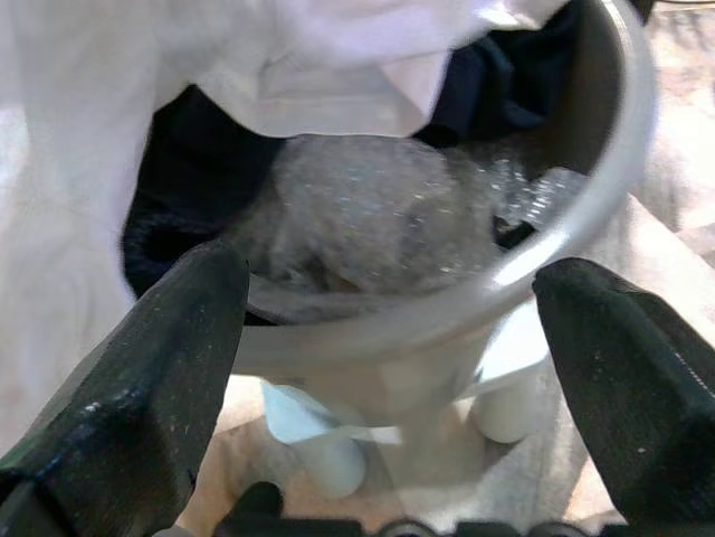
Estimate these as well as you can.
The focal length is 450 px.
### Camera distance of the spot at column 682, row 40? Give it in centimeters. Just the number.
103.9

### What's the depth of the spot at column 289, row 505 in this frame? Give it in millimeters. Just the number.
673

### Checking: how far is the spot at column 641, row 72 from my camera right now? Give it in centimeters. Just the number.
20.1

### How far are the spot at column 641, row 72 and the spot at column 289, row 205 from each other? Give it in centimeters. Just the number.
16.9

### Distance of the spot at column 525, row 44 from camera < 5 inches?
no

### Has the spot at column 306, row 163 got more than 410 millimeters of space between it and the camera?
no

